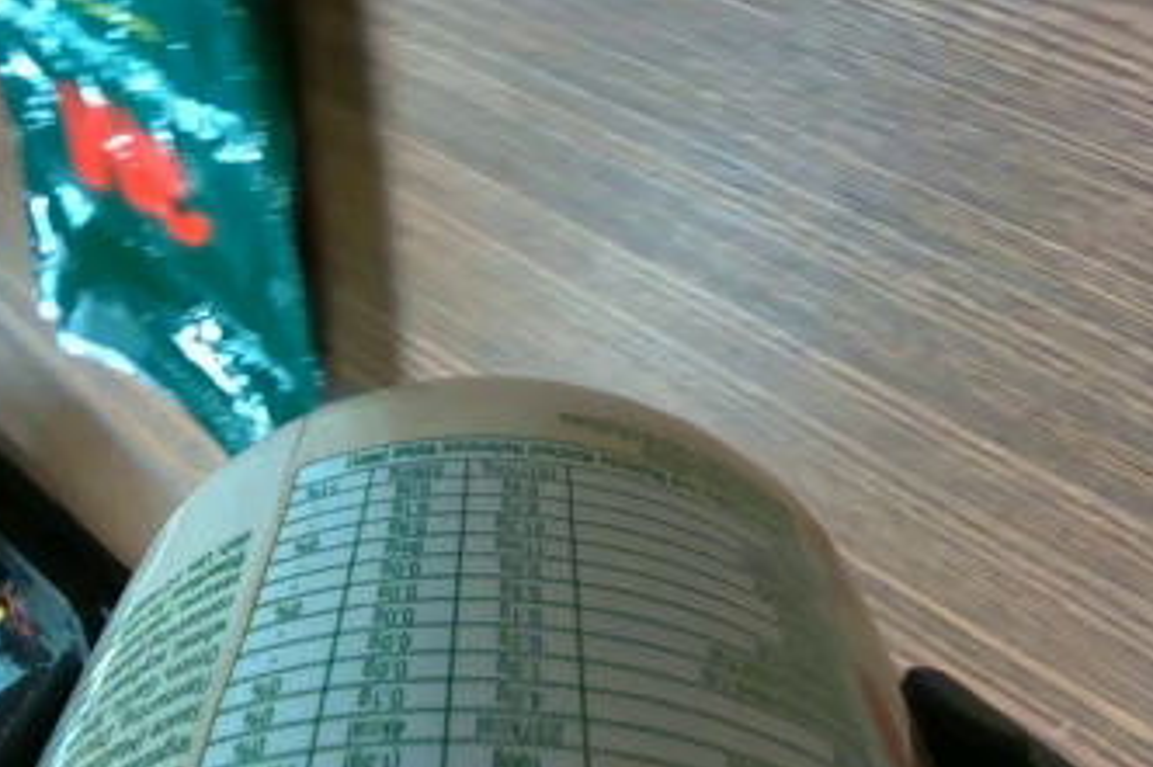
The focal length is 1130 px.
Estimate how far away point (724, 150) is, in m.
0.172
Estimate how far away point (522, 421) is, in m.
0.088
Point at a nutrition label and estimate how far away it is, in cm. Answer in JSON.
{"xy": [543, 713], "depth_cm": 6.3}
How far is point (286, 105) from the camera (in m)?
0.221
